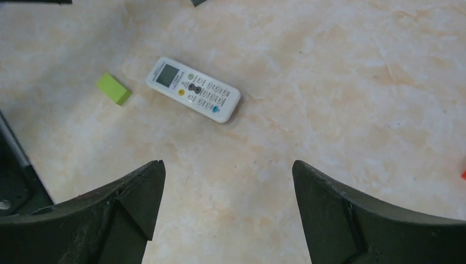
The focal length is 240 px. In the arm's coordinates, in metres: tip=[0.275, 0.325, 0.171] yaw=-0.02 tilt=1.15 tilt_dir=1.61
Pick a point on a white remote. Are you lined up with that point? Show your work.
White remote: pixel (207, 95)
Going straight down, the gripper lands at: (245, 183)
Error right in the image ~ -0.045 m
Error up in the image ~ 0.110 m
Image right, in the arm's axes = (cos(yaw), sin(yaw)) = (cos(-0.02), sin(-0.02)) = (1.000, -0.020)
Image up, in the arm's axes = (-sin(yaw), cos(yaw)) = (0.020, 1.000)
Move = error right * image right + error up * image up = -0.045 * (1.000, -0.020) + 0.110 * (0.020, 1.000) = (-0.043, 0.111) m
Target = tip + move = (0.275, 0.325) + (-0.043, 0.111) = (0.232, 0.436) m
Distance to move = sqrt((-0.043)**2 + 0.111**2) = 0.119 m
Lined up (within 0.02 m)? 0.119 >= 0.02, so no
